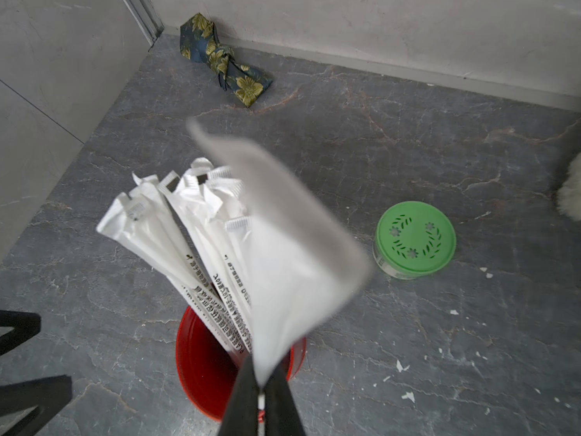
Between the green-lidded jar at [415, 237] and the spot at [163, 192], which is at greater depth?
=> The green-lidded jar at [415, 237]
which is deeper the spot at [131, 150] or the red can at [200, 364]
=> The spot at [131, 150]
Determine the additional camera distance of the spot at [188, 248] over the spot at [194, 166]. Measure in cm.
=> 3.4 cm
What's the range from the camera to the spot at [445, 89]? Measure in cm.
=> 36.6 cm
Is the spot at [330, 25] in excess of 20 cm from the lens? Yes or no?
=> Yes
If I'm looking through this camera, how far away is the spot at [106, 78]? Measure in cm.
=> 50.8 cm
